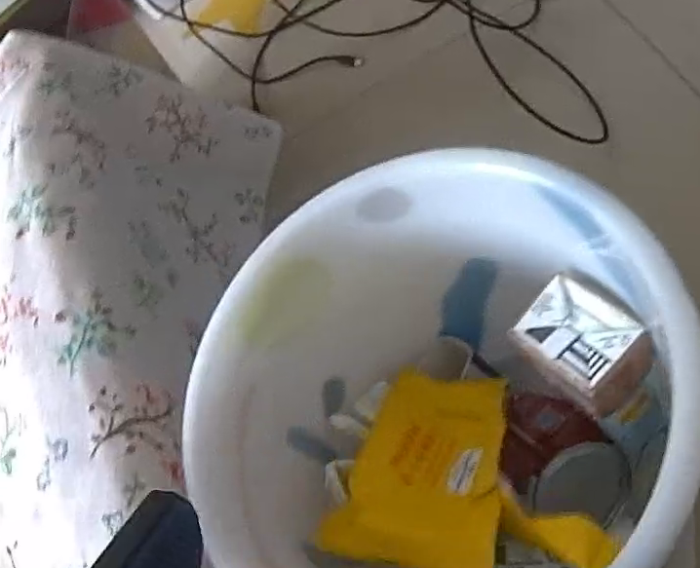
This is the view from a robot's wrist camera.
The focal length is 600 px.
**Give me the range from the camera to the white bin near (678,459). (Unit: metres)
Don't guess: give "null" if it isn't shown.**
0.181

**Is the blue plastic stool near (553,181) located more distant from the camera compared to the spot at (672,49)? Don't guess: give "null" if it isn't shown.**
null

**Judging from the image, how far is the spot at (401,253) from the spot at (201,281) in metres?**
0.129

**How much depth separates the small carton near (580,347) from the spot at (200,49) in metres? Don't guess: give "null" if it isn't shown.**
0.543

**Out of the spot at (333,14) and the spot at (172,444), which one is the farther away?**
spot at (333,14)

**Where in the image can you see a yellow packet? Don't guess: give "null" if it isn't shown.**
(429,469)

